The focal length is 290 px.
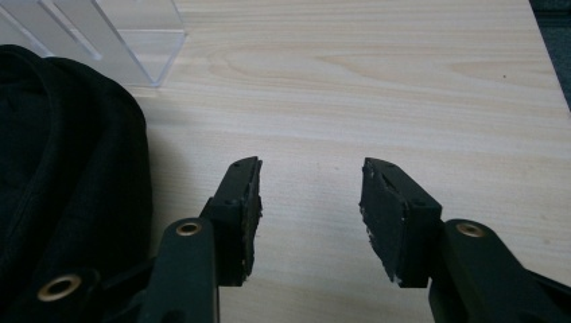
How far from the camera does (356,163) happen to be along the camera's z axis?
0.532 feet

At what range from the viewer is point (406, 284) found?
75 millimetres

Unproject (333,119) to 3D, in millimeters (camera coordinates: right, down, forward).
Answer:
(30, -26, 180)

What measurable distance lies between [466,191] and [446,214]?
1.7 centimetres

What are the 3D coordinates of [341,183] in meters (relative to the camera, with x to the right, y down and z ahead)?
(0.030, 0.012, 0.158)

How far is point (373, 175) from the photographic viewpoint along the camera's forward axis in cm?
9.2

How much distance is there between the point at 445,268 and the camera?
66mm

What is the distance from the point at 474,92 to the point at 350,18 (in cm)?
10.7

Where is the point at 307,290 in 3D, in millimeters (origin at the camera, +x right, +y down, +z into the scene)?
(10, 59, 133)

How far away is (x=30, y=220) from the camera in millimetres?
94

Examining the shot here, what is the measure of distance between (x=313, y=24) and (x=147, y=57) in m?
0.133

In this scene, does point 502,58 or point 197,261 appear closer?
point 197,261

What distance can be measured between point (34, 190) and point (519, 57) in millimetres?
262

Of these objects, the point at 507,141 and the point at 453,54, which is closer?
the point at 507,141

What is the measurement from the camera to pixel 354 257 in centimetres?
13.8

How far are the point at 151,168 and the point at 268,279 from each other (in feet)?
0.322

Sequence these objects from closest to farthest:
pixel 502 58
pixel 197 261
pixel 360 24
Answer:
1. pixel 197 261
2. pixel 502 58
3. pixel 360 24

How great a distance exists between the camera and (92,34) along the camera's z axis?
176mm

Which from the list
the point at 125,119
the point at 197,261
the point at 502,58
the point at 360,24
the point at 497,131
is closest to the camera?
the point at 197,261

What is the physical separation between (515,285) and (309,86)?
163mm

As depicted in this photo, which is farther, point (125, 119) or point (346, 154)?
point (346, 154)

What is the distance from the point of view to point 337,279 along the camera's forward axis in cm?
13.4

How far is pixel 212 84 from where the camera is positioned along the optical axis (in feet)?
0.684
